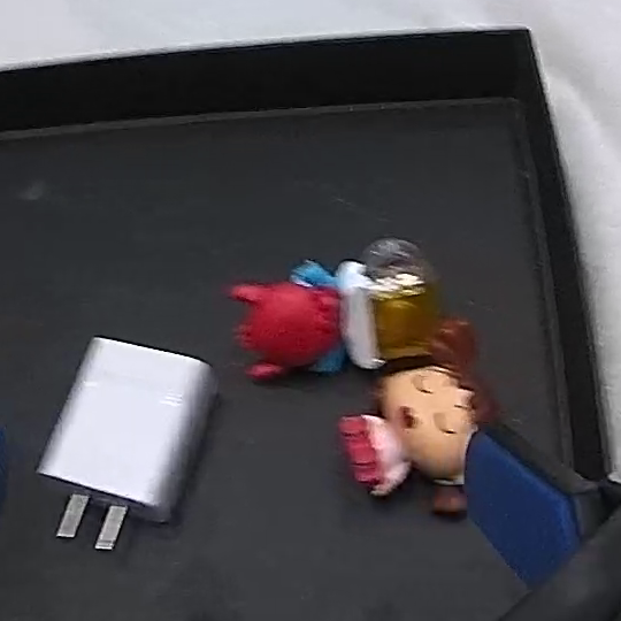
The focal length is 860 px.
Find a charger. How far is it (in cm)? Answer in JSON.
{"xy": [125, 431], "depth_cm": 23.2}
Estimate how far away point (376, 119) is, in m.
0.309
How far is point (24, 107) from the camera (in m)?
0.328
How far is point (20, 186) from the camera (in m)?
0.320
